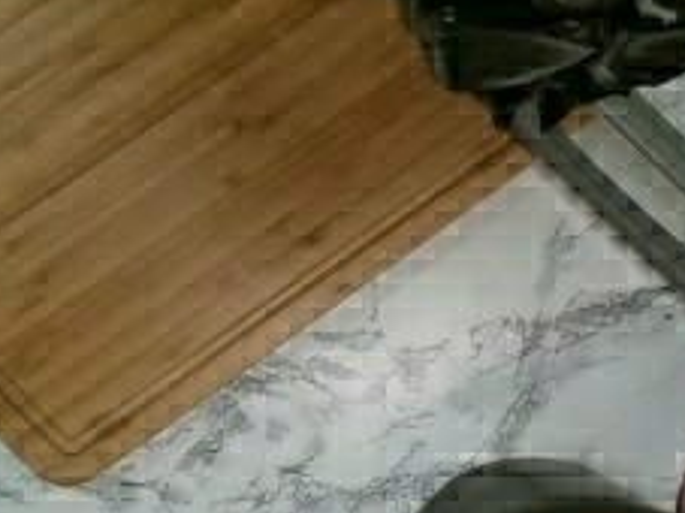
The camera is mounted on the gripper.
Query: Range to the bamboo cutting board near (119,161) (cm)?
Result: The depth is 51.0 centimetres.
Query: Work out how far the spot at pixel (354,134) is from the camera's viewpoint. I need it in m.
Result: Looks like 0.509 metres.
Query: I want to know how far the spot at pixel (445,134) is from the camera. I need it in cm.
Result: The depth is 50.8 centimetres.
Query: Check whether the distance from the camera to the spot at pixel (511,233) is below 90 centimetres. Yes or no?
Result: Yes
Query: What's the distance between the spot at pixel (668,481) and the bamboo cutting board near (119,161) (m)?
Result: Approximately 0.348 metres.
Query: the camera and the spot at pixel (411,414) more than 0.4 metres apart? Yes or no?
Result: Yes
